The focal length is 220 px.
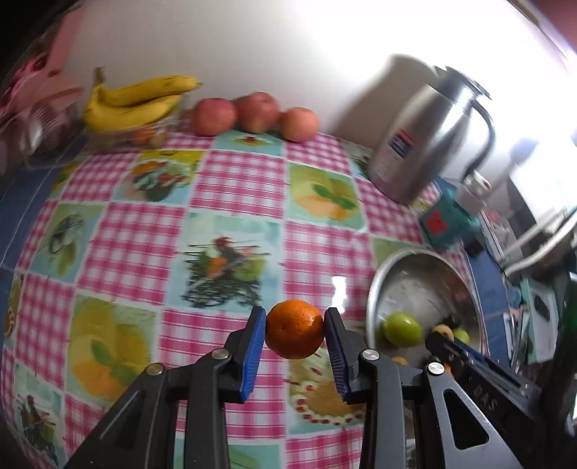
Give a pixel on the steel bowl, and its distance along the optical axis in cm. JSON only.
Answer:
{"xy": [415, 267], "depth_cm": 28.7}

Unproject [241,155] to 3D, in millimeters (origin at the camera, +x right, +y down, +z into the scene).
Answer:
(-80, -155, 317)

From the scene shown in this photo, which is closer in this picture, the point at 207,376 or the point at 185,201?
the point at 207,376

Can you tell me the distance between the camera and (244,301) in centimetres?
21.9

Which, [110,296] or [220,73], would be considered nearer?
[110,296]

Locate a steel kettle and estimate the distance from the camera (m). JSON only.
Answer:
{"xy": [426, 144], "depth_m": 0.271}

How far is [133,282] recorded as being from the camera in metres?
0.19

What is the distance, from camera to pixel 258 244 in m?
0.26

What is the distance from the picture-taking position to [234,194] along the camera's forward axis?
10.94 inches

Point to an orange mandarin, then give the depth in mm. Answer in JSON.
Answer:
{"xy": [295, 328], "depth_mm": 118}

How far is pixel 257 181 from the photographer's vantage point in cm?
29.7

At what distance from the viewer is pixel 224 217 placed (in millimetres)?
259

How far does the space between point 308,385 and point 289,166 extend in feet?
1.00

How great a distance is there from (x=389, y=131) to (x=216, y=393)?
0.41 metres

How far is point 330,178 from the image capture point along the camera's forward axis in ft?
1.13

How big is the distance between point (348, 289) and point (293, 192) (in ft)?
0.50

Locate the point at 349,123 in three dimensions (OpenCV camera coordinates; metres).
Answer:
(0.122, -0.279, 0.403)

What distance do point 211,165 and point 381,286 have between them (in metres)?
0.28

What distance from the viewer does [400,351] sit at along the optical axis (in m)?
0.23

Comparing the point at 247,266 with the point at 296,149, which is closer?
the point at 247,266
